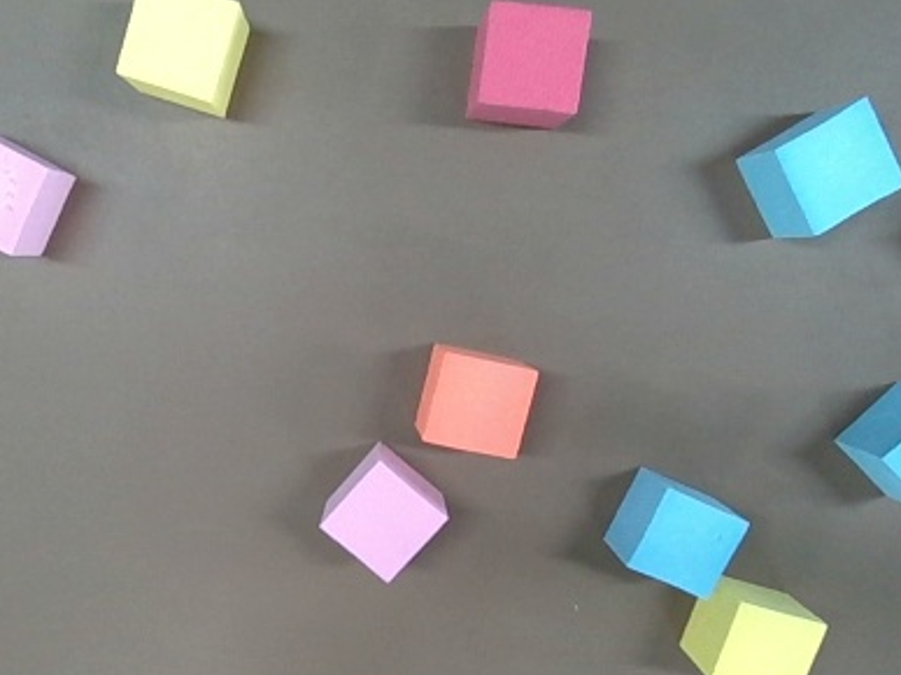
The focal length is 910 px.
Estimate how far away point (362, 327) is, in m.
0.631
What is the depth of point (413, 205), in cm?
61.4
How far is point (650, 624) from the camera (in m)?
0.670
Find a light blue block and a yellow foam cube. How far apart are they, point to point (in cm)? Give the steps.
Light blue block: pixel (674, 531), depth ≈ 59.5 cm
Yellow foam cube: pixel (187, 31), depth ≈ 53.8 cm
Difference across the image ≈ 43.7 cm
Depth difference = 59.5 - 53.8 = 5.7 cm
Distance = √(difference across the image² + depth difference²) = √(43.7² + 5.7²) = 44.1 cm
